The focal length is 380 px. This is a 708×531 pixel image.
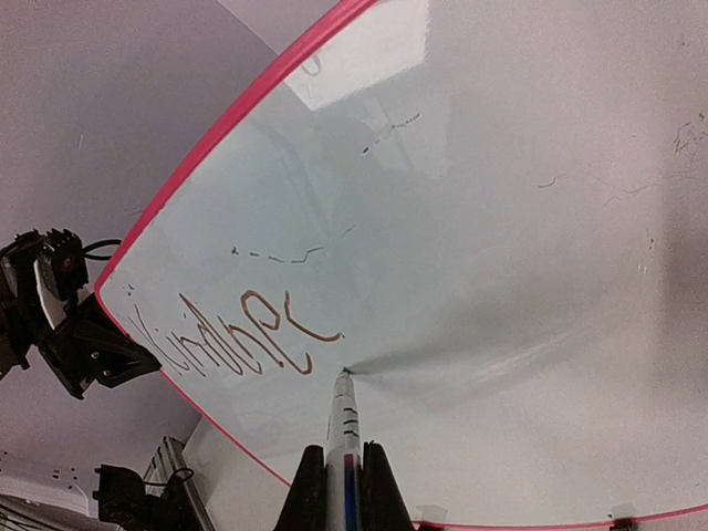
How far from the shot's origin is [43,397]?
1.650 ft

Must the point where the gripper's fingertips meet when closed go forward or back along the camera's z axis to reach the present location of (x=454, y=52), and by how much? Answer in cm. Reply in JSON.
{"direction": "back", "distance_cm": 1.8}

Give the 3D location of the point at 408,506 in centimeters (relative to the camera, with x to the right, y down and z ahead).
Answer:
(4.6, 17.4, 23.8)

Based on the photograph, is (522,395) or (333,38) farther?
(522,395)

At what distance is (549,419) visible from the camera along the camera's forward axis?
0.430ft

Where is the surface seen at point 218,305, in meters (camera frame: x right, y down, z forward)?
(-0.061, 0.019, 0.175)

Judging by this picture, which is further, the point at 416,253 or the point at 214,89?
the point at 214,89

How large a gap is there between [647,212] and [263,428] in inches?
9.94

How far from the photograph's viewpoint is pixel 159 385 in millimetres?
631

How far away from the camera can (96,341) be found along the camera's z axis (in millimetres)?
262

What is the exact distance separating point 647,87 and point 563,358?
8.9 centimetres

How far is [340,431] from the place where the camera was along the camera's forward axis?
11.4 cm

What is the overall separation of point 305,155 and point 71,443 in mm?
750

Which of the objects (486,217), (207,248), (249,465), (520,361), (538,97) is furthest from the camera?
(249,465)

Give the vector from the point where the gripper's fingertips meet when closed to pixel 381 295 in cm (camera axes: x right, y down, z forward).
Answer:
(1.0, -4.1, 3.5)

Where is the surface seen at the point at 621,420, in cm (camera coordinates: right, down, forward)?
(11.1, 6.2, 11.6)

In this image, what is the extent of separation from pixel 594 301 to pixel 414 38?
0.288ft

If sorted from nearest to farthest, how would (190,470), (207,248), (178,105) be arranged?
(207,248) < (190,470) < (178,105)

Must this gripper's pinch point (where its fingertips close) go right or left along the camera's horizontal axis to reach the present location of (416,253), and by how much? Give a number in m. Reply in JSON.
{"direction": "right", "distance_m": 0.019}

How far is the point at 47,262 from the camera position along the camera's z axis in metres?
0.229

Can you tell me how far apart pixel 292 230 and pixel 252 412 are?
0.522ft

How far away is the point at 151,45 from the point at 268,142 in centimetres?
66.4

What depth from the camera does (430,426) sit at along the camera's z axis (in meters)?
0.164

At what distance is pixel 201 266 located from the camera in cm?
16.2

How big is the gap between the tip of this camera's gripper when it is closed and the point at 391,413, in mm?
80

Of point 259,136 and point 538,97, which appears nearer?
point 538,97

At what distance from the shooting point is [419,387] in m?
0.149
